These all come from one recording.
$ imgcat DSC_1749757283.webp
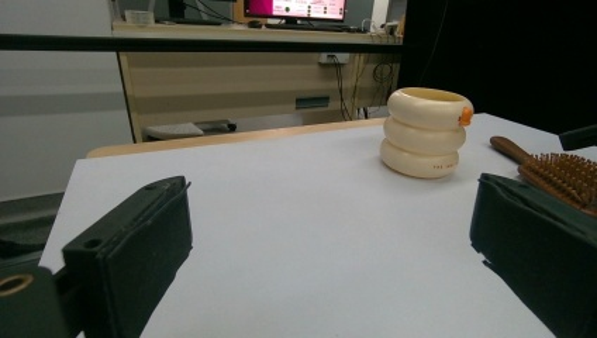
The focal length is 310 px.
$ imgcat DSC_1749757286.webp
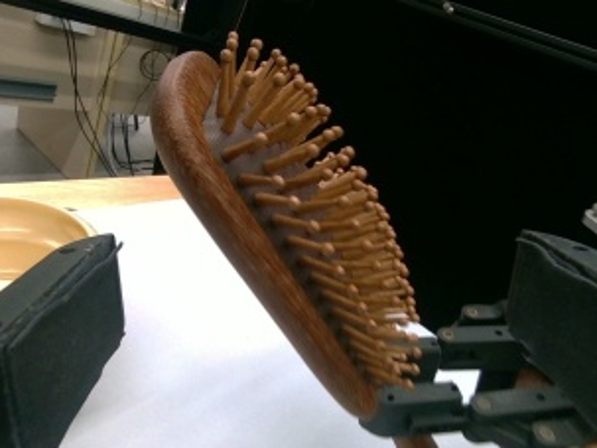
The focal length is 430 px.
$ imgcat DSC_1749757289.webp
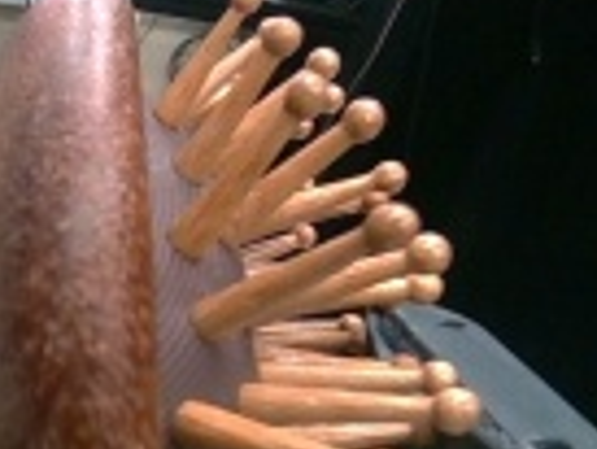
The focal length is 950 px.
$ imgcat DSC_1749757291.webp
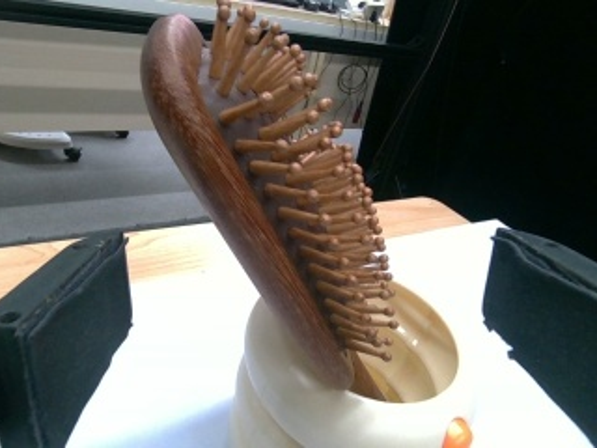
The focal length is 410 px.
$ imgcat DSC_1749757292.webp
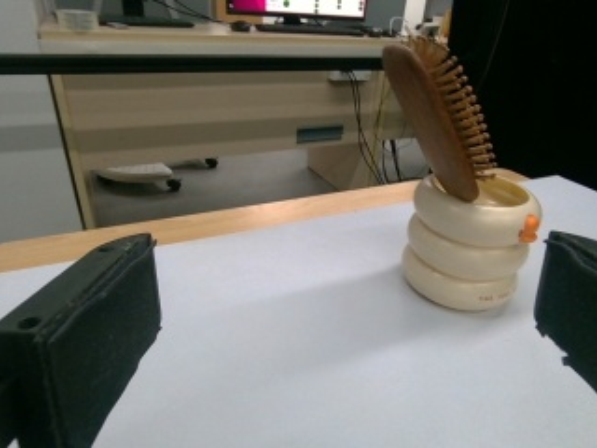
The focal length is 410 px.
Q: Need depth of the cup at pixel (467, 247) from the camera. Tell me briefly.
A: The cup at pixel (467, 247) sits about 12.5 inches away.
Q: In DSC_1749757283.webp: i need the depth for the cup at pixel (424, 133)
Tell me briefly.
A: Its depth is about 14.3 inches.
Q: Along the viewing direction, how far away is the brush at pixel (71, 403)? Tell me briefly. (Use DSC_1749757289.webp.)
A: Around 2.6 inches.
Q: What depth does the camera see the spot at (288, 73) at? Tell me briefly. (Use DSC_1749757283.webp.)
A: I'd say 61.6 inches.
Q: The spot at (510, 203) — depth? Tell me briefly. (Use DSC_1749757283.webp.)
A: Its depth is about 3.1 inches.
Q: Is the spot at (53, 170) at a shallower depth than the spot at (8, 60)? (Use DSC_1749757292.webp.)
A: no
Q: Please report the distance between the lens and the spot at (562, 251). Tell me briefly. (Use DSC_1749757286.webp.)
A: Maybe 3.4 inches.
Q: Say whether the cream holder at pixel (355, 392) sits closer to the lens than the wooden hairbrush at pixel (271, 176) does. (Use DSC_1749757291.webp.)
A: no
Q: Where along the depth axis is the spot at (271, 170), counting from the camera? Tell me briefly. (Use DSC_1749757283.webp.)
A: Roughly 15.4 inches.
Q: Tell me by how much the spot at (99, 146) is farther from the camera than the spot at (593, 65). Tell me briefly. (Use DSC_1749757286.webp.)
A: Around 25.4 inches, I think.
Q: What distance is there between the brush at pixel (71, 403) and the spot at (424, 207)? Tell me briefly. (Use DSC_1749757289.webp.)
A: Roughly 57.8 inches in a straight line.
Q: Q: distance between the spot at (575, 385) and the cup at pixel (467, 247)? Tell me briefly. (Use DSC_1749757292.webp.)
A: roughly 4.8 inches
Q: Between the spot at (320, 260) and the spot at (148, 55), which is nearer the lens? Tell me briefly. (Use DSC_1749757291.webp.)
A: Pretty sure it's the spot at (148, 55).
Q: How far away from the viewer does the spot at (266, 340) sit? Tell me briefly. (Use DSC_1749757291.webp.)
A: Looks like 6.5 inches.
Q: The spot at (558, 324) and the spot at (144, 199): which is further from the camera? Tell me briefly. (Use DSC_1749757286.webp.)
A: That's the spot at (144, 199).
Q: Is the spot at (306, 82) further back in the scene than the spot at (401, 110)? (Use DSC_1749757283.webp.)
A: yes
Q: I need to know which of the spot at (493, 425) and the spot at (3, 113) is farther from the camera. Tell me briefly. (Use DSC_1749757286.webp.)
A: The more distant is the spot at (3, 113).
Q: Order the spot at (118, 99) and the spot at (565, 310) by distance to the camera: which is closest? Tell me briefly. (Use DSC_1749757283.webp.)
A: The closer one is the spot at (565, 310).
